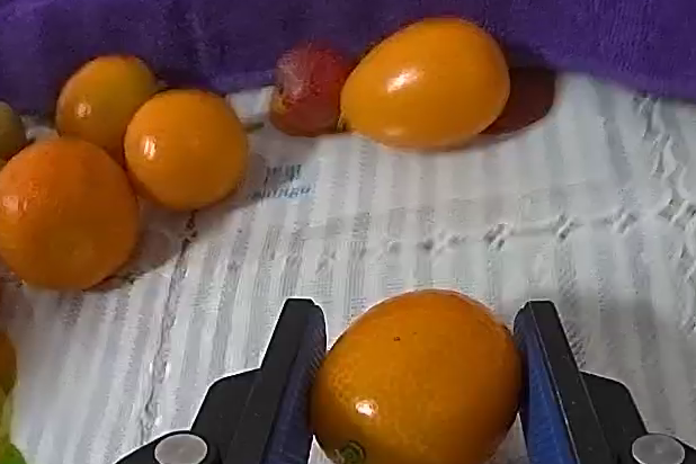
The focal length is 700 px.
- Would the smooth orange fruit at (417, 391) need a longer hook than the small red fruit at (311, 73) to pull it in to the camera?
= no
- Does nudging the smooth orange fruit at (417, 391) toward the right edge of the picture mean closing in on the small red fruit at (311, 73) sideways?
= no
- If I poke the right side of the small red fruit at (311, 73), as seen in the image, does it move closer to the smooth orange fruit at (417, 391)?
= no
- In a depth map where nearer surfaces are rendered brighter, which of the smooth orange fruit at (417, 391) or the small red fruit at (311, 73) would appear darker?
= the small red fruit
